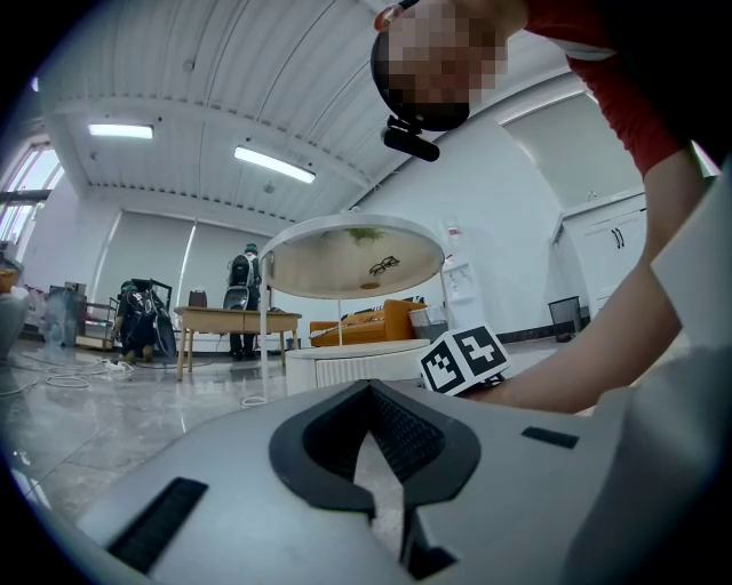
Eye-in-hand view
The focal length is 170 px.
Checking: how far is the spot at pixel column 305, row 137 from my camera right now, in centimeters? Close to 183.7 centimeters.
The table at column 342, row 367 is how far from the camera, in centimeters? Maybe 32.7 centimeters.
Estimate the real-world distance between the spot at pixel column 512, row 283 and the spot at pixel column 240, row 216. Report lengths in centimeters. Straight line: 439.0 centimeters.
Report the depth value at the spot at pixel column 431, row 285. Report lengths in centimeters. About 190.4 centimeters.
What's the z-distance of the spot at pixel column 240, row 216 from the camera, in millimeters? That's 2867 millimeters.
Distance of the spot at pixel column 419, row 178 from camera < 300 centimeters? Yes.
